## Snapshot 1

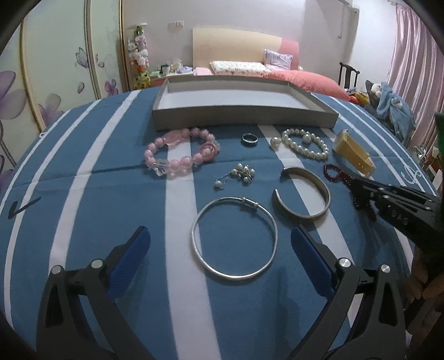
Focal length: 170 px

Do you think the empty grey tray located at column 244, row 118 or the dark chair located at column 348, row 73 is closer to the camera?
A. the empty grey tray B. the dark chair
A.

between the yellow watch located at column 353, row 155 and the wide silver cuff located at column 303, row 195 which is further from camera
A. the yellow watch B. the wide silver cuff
A.

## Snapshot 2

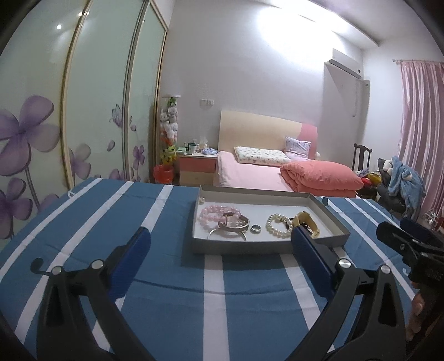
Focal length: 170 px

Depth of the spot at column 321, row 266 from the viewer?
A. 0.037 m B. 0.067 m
B.

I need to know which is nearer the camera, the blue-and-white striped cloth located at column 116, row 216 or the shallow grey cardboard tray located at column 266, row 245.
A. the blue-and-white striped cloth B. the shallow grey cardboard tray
B.

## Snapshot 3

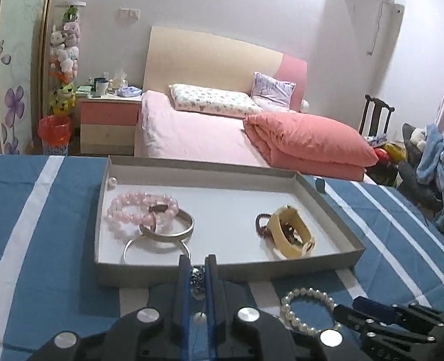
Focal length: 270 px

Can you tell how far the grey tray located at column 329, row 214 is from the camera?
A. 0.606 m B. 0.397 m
B.

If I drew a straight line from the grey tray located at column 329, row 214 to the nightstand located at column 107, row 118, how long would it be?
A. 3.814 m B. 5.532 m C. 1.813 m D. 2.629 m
C.

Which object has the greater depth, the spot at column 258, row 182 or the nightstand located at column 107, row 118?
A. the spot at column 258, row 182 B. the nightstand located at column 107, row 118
B.

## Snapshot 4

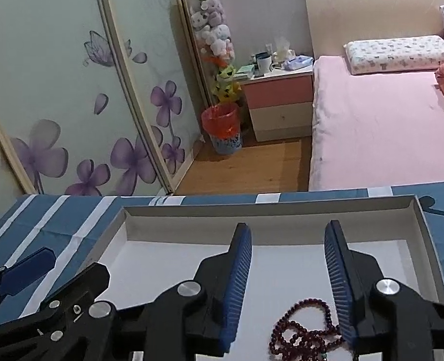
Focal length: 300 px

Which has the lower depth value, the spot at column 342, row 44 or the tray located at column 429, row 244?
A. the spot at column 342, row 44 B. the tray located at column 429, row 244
B.

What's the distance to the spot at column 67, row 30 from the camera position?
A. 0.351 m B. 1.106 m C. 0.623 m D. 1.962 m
B.

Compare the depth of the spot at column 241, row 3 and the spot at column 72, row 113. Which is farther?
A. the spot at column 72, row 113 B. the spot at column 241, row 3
B.

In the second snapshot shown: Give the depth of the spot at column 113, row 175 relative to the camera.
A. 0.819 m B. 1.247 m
B.

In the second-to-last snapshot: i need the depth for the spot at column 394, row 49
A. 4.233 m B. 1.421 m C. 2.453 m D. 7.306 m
C.

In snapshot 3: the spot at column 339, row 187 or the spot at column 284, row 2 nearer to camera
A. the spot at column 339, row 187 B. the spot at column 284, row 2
A.

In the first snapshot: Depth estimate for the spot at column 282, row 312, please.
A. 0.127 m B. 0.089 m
B.

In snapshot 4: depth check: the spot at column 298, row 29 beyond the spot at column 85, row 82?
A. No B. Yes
B.

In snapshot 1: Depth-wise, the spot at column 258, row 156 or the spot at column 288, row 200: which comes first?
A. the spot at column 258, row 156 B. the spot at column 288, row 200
B.

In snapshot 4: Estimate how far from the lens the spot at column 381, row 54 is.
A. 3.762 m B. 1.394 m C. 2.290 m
B.

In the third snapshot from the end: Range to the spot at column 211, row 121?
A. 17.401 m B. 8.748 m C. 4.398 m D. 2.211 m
D.

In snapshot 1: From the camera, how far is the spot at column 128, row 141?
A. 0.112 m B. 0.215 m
B.

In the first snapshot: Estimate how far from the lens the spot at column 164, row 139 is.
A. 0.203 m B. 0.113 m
A.

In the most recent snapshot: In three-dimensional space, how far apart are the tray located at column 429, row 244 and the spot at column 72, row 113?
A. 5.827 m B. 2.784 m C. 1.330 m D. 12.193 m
C.

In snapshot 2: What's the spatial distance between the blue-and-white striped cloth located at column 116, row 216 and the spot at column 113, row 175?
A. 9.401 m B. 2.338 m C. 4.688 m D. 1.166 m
D.

